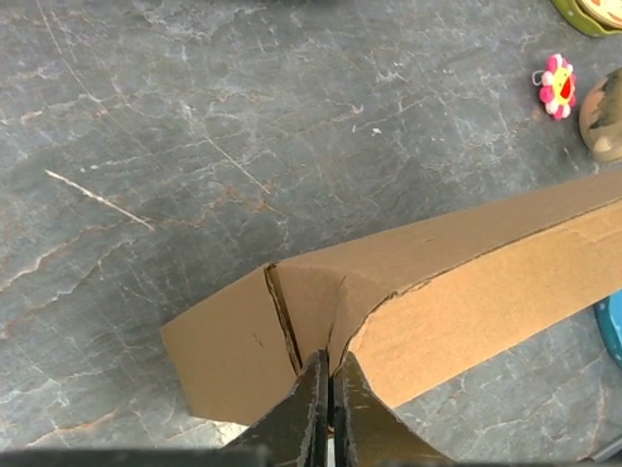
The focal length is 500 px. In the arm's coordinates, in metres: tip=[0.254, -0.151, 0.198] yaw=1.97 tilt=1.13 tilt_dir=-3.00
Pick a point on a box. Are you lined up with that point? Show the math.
Box: at (424, 299)
Spot straight below the gripper: (264, 372)
Offset right in the image: about 0.053 m
Offset up in the image: about 0.029 m
Image right, in the arm's axes = (cos(yaw), sin(yaw)) = (cos(1.97), sin(1.97)) = (-0.389, 0.921)
Image up, in the arm's axes = (-sin(yaw), cos(yaw)) = (-0.921, -0.389)
Move = offset right * image right + offset up * image up = 0.053 * (-0.389, 0.921) + 0.029 * (-0.921, -0.389) = (-0.047, 0.038) m
New position = tip + move = (0.254, -0.151) + (-0.047, 0.038) = (0.207, -0.113) m
Distance to move = sqrt((-0.047)^2 + 0.038^2) = 0.060 m
Lined up (within 0.02 m)? 0.060 >= 0.02, so no
